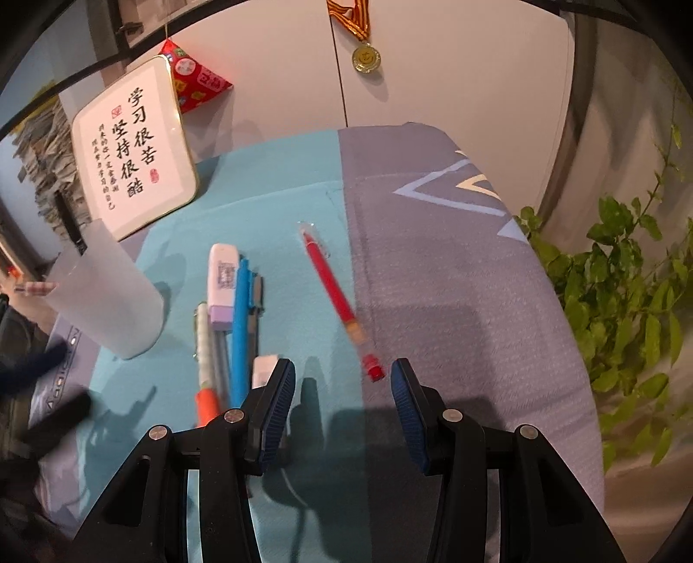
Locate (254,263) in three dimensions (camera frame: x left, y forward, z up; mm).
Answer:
(73, 206, 26)

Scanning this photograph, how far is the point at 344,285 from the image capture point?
7.17 inches

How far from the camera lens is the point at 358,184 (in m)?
0.253

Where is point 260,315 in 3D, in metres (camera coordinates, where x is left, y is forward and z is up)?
(0.057, 0.176, -0.013)

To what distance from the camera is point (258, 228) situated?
0.762ft

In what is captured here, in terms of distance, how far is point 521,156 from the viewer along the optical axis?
18.91 inches

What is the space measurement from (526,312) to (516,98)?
552mm

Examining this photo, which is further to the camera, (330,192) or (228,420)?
(330,192)

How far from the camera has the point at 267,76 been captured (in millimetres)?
397

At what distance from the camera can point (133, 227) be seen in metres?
0.277

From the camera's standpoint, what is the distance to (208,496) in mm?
43

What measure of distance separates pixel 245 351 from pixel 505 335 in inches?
6.20

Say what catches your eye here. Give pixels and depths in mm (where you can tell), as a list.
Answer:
- frosted white cup (108, 295)
- blue pen (241, 329): 152 mm
- red pen (338, 299): 172 mm
- white-and-lilac marker (222, 282): 175 mm
- black pen (69, 228)
- orange-capped pen (206, 377): 143 mm

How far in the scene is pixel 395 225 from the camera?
0.693 feet

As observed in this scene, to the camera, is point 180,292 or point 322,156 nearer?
point 180,292

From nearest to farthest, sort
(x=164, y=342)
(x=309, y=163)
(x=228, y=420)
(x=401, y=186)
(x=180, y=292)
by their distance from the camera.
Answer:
1. (x=228, y=420)
2. (x=164, y=342)
3. (x=180, y=292)
4. (x=401, y=186)
5. (x=309, y=163)

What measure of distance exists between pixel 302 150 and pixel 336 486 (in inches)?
14.62

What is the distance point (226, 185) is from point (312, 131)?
0.316m
